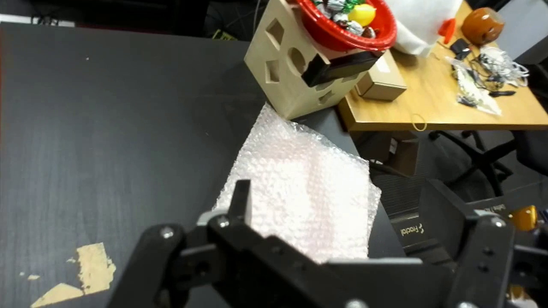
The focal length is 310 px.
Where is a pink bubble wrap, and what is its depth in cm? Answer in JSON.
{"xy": [295, 188], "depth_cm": 46.8}
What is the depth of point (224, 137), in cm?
46.8
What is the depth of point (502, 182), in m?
1.888
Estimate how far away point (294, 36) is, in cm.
45.4
